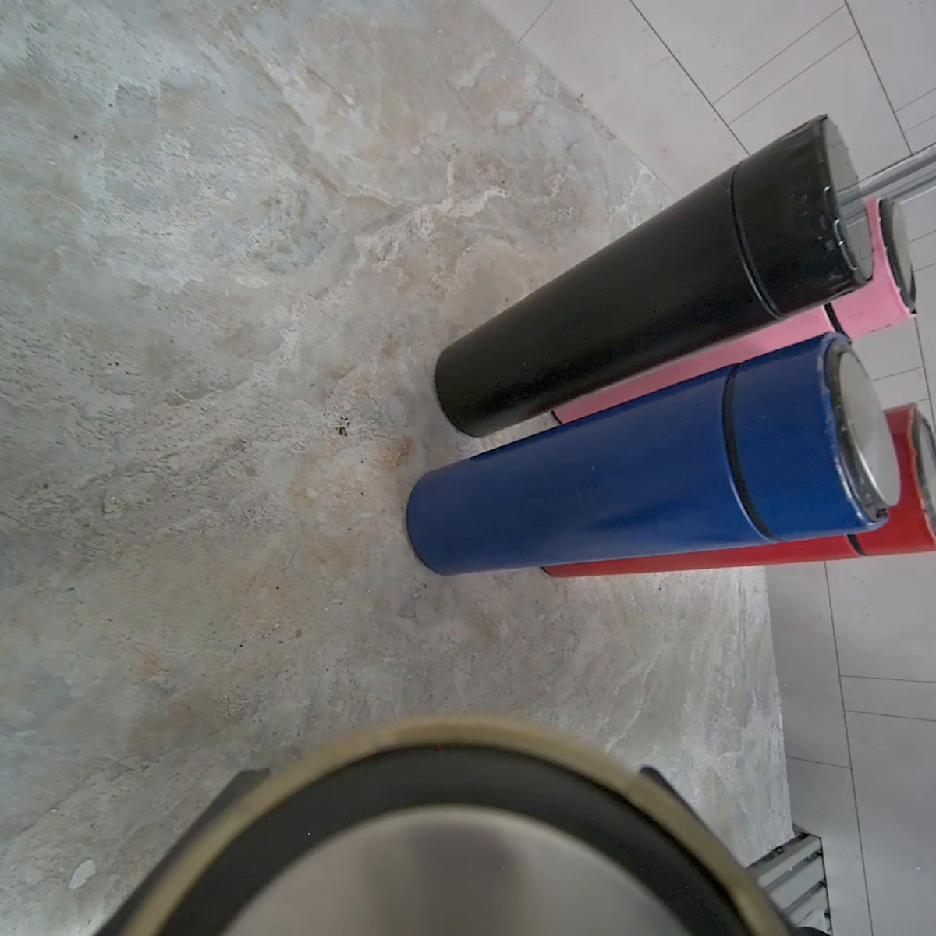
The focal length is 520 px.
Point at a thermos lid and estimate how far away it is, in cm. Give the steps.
Pixel: (871, 466)
Opposite edges: (842, 341), (883, 514)
Size in pixels = sqrt((883 - 842)**2 + (514 - 341)**2) = 178 px
Real size ~ 5.4 cm
Depth = focal length * real size / size in pixels = 520 * 5.4 / 178 = 15.8 cm
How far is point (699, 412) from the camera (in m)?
0.184
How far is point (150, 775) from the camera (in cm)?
21.8
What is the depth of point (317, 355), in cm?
29.7
